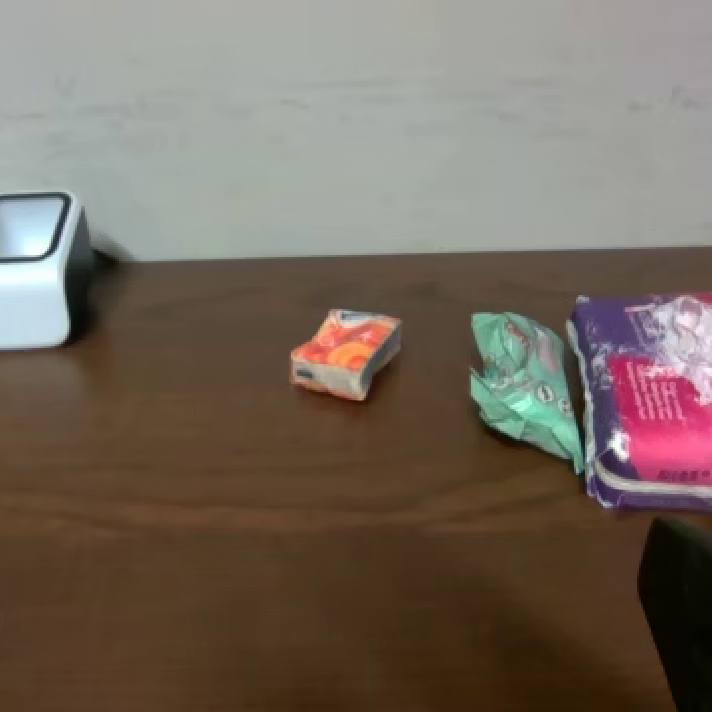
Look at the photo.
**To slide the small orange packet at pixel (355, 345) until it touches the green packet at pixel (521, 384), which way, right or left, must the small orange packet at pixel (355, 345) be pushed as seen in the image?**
right

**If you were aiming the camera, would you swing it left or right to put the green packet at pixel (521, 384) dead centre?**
right

